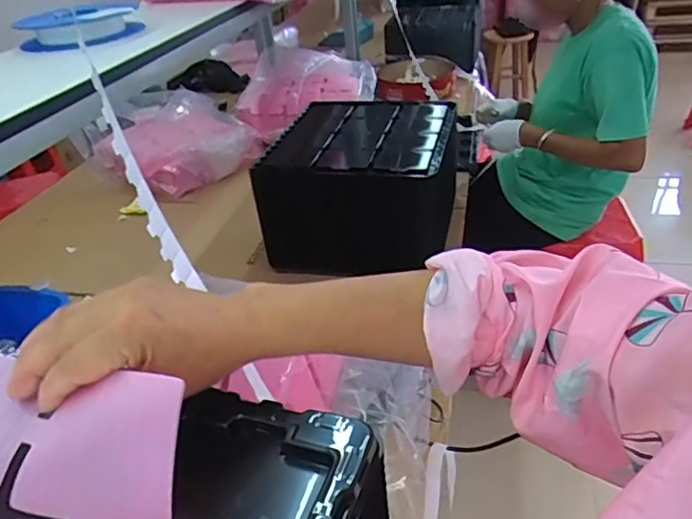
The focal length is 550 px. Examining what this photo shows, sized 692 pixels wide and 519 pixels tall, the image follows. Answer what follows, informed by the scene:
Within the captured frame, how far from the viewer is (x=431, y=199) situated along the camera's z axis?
94.1 centimetres

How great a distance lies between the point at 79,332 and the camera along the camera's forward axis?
0.28 meters

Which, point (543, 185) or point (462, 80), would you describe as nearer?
point (543, 185)

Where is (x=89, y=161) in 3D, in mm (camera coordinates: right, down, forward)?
(-718, -275, 1527)

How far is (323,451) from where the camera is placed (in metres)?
0.28

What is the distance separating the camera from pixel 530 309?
32.1cm

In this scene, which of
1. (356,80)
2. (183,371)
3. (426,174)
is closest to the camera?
(183,371)

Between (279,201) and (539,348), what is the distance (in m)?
0.78

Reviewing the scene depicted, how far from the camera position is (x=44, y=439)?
0.916ft

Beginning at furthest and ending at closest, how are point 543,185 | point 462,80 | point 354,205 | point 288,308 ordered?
point 462,80 > point 543,185 > point 354,205 > point 288,308

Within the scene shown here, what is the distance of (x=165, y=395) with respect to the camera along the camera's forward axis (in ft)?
0.81

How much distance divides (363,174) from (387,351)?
637 mm

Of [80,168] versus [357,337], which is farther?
[80,168]

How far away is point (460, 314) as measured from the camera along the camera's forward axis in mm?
321

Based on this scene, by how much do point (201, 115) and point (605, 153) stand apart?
109.9cm

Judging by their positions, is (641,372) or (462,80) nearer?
(641,372)

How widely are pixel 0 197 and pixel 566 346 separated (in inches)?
97.74

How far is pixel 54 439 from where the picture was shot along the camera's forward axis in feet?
0.90

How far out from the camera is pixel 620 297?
29.6cm

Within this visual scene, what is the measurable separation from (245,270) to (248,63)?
1163 millimetres

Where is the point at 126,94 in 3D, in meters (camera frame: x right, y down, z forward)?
(-0.628, -0.472, 1.557)

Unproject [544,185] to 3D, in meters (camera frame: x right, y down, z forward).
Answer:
(0.509, -0.190, 1.395)

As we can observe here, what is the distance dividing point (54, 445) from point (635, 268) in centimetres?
32.9
